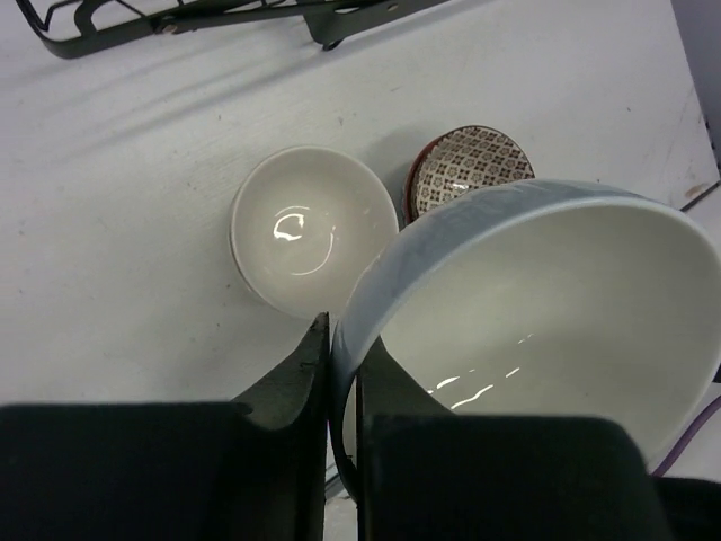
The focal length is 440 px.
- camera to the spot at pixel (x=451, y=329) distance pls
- 18.9cm
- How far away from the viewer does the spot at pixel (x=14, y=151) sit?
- 30.0cm
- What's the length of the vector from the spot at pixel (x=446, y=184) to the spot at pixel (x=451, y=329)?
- 20.9cm
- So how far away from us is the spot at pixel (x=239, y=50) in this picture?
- 35.0cm
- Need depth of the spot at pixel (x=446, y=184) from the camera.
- 37.1cm
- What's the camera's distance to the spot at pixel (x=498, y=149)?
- 37.1cm
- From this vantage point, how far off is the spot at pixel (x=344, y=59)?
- 38.3cm
